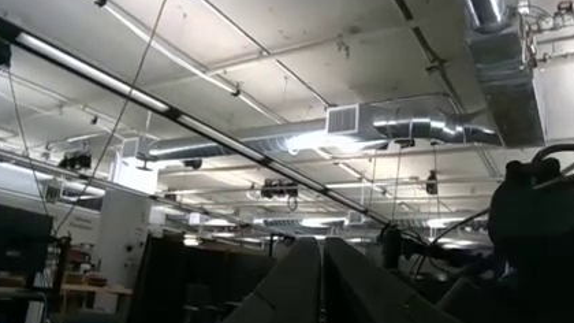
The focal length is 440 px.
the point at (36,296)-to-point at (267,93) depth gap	64 cm
